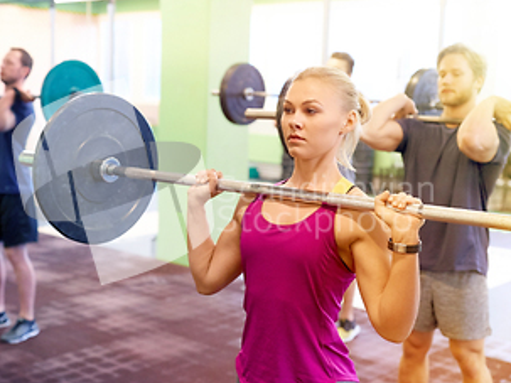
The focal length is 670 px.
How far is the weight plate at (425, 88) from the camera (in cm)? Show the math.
Edge pixels: (423, 68), (423, 114)
Real size ~ 23.9 cm
Size in the image = 114 - 68 = 46 px
Depth = focal length * real size / size in the image = 670 * 23.9 / 46 = 348.1 cm
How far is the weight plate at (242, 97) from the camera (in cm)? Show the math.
Edge pixels: (242, 62), (242, 125)
Real size ~ 38.7 cm
Size in the image = 125 - 62 = 63 px
Depth = focal length * real size / size in the image = 670 * 38.7 / 63 = 411.6 cm
